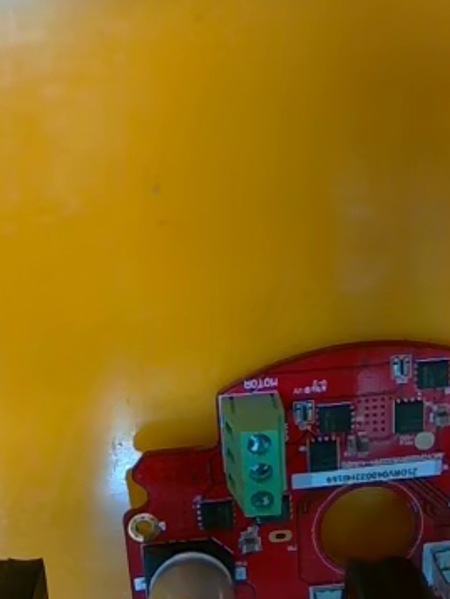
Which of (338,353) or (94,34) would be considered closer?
(94,34)

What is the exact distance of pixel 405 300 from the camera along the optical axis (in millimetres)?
117

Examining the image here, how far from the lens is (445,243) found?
0.11 metres

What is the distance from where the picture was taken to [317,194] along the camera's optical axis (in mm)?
107

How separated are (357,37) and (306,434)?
0.222ft

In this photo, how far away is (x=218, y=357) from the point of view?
11.8cm

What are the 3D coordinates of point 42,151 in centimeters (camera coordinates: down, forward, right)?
(-2.3, 9.9, -2.8)

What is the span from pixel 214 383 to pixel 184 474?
0.70 inches

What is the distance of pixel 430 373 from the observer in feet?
0.39

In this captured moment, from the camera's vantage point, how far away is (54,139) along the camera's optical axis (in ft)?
0.32

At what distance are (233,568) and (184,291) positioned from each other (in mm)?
54

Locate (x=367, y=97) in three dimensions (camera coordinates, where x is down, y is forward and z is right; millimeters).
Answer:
(-31, 101, 22)

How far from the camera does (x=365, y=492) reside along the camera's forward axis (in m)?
0.13

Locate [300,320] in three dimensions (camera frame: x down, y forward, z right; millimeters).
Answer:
(4, 116, 13)

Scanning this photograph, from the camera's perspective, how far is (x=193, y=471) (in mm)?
122

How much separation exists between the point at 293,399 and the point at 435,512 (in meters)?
0.04

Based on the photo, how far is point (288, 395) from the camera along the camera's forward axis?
0.12 metres

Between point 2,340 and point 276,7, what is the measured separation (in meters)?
0.07

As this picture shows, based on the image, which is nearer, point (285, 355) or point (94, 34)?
point (94, 34)

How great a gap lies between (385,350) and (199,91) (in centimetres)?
5.5
